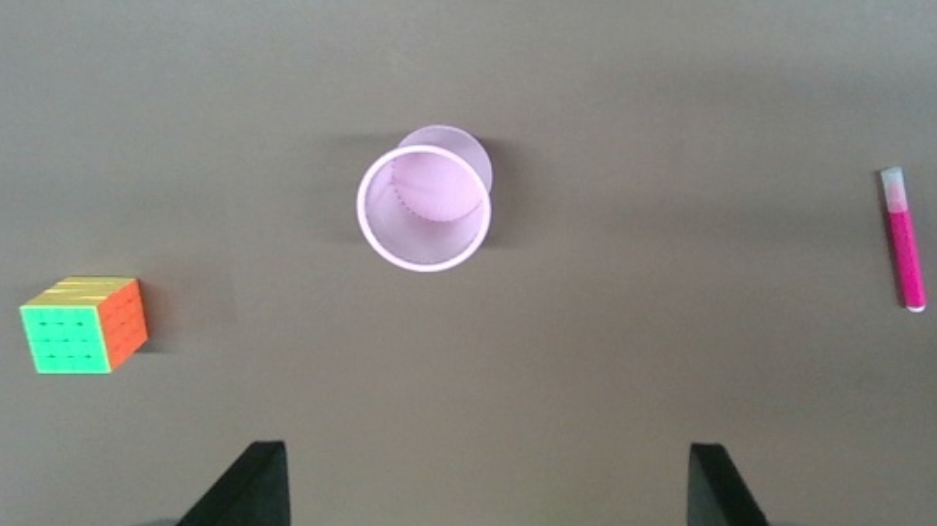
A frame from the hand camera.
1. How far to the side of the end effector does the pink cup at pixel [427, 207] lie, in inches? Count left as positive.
+3
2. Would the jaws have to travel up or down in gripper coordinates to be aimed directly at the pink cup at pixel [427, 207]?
up
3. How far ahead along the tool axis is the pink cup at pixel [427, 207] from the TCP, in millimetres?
399
